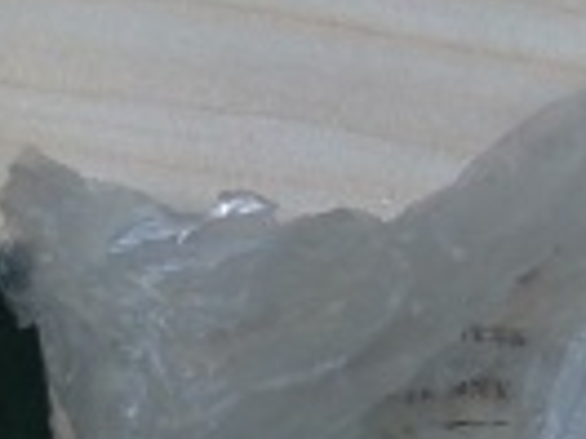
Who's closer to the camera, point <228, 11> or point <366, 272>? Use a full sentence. Point <228, 11> and point <366, 272> differ in depth, and the closer of them is point <366, 272>.
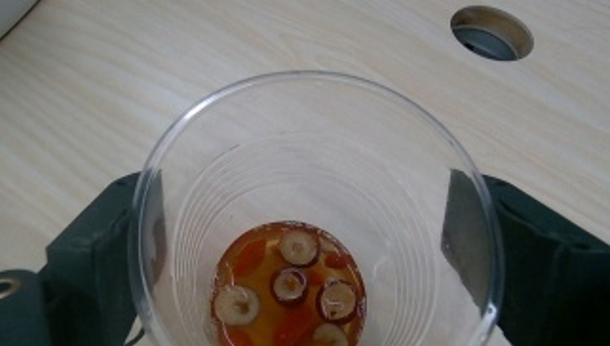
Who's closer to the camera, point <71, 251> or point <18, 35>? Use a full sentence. Point <71, 251> and point <18, 35> differ in depth, and the closer of them is point <71, 251>.
